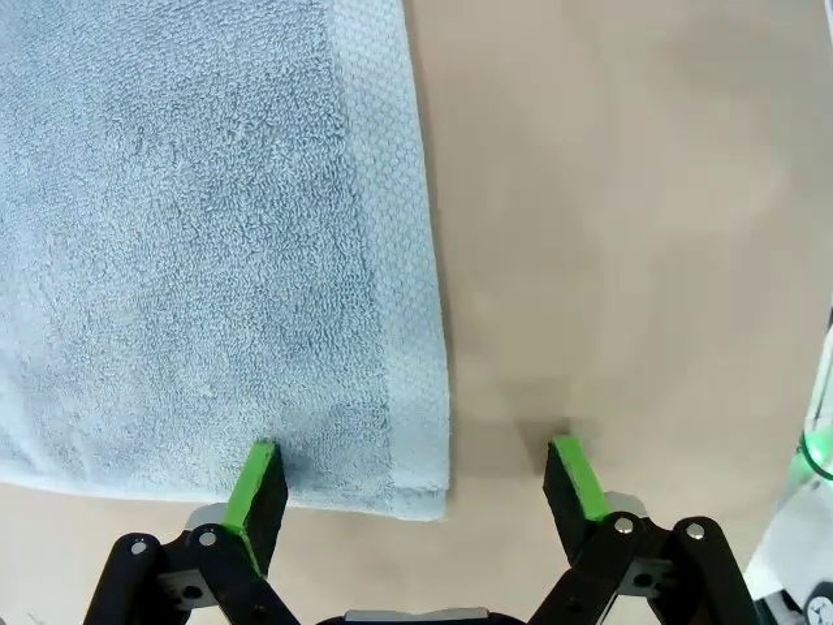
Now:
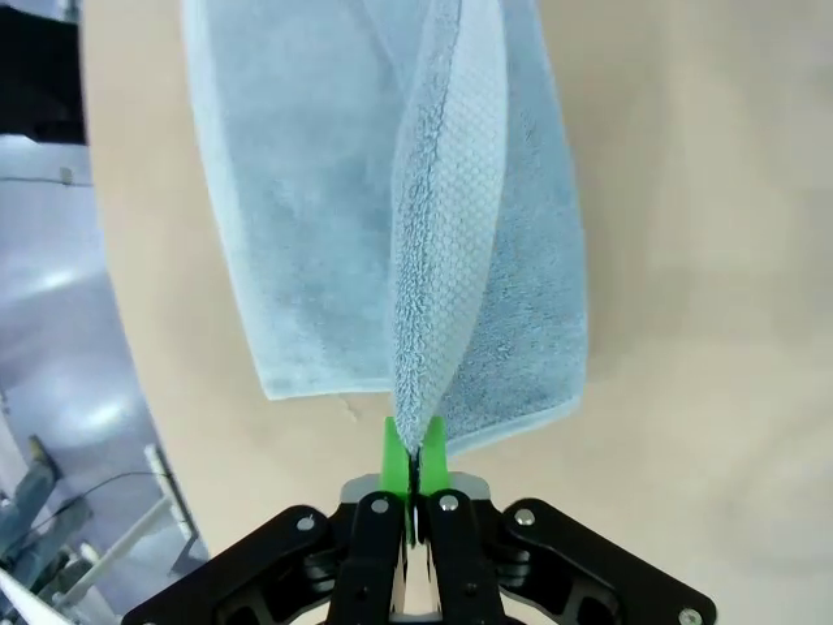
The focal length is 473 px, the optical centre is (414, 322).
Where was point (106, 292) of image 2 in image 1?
out of view
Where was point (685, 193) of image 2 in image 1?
[134, 259]
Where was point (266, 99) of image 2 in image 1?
out of view
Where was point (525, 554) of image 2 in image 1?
on the gripper
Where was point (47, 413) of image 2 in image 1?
out of view
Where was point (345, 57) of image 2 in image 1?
out of view
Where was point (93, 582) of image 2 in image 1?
out of view
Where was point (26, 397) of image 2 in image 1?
out of view
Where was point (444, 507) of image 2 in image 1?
on the gripper
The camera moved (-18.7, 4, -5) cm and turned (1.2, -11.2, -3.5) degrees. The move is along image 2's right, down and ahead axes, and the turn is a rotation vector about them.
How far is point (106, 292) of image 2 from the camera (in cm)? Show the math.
Match in image 1: out of view, so can't triangulate
Depth ≈ 149.5 cm
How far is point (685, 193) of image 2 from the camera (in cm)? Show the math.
Match in image 1: (134, 259)
Lens distortion: too large to triangulate
Depth ≈ 19.3 cm
